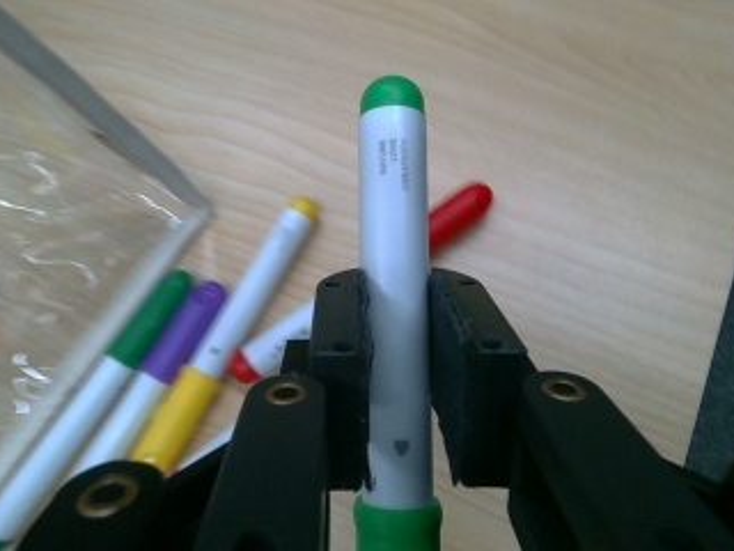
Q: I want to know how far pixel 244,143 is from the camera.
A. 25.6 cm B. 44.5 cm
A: A
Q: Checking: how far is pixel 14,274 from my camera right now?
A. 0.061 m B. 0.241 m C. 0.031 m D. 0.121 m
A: B
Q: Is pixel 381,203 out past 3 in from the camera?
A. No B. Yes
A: B
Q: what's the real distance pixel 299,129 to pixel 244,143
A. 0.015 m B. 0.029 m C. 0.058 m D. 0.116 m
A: B
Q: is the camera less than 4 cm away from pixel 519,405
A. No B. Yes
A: A
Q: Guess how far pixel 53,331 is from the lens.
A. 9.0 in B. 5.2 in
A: A
